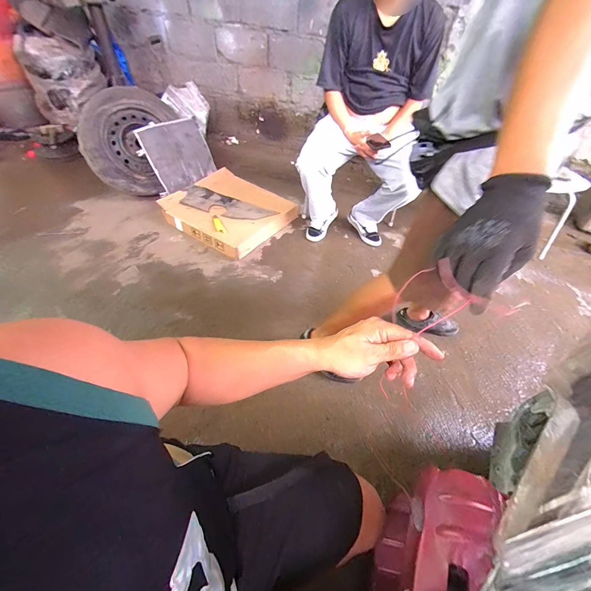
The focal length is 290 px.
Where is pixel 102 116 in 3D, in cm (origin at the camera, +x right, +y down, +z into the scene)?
(-110.6, -102.6, 165.6)

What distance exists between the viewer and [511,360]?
3.892 ft

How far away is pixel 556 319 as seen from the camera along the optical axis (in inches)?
56.28

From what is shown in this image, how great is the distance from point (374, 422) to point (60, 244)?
66.36 inches

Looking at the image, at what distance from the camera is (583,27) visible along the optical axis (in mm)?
277

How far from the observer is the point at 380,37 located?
47.05 inches

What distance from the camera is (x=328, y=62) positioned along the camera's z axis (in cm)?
124.7

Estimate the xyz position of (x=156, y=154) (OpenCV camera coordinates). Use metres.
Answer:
(-0.818, -0.830, 1.699)

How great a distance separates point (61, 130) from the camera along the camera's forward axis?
1.960 meters

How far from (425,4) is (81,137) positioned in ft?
5.740

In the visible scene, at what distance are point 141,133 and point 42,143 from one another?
969 mm

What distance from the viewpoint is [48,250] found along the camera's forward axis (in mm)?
1431

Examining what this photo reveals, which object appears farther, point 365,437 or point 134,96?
point 134,96

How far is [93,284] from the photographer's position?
1.327 meters

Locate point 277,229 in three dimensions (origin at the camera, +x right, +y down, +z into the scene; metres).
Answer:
(-0.102, -0.373, 1.634)

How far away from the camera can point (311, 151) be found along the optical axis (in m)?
1.290

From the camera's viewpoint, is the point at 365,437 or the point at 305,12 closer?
the point at 365,437

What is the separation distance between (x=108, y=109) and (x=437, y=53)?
65.52 inches

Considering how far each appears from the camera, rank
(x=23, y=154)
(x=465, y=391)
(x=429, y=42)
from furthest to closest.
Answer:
(x=23, y=154) > (x=429, y=42) > (x=465, y=391)

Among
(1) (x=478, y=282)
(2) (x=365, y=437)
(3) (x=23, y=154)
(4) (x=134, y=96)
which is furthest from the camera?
(3) (x=23, y=154)

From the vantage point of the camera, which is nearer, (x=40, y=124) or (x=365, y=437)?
(x=365, y=437)

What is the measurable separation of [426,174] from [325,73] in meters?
0.972

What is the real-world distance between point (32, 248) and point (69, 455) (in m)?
1.729
